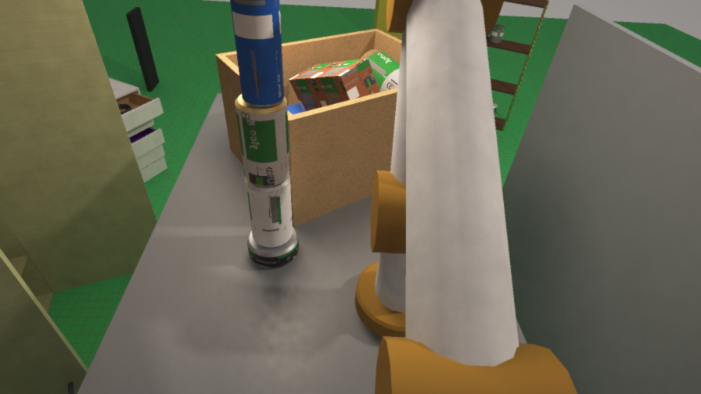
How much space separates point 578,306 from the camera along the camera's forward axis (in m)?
1.003

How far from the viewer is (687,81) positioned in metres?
0.714

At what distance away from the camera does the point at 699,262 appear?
686mm

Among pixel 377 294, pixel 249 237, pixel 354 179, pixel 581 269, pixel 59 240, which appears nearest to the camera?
pixel 377 294

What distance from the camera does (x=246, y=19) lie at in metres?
0.423

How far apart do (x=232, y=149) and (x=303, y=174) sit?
0.990 ft

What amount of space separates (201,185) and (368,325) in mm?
457

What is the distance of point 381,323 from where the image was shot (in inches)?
21.59

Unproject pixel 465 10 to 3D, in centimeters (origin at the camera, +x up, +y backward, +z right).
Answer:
(17.4, -36.9, 10.7)

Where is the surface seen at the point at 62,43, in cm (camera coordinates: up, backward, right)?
(41.8, -107.8, -78.4)

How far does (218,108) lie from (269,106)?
0.634 meters

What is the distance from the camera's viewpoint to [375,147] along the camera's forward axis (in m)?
0.739

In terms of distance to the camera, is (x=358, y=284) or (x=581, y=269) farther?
(x=581, y=269)

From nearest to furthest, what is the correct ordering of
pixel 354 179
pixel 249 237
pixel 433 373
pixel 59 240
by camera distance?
pixel 433 373
pixel 249 237
pixel 354 179
pixel 59 240

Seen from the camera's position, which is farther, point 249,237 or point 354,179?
point 354,179

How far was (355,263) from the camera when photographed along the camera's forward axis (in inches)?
26.43

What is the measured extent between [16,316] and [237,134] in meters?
0.468

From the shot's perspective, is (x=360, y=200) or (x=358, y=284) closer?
(x=358, y=284)

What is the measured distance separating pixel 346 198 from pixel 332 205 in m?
0.031

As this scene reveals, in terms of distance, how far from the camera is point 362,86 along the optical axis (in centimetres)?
71.7

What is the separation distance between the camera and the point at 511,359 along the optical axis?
0.251 meters

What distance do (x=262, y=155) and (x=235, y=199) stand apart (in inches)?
11.04

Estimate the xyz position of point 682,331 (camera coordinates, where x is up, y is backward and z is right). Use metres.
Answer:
(-0.243, -0.717, 0.601)
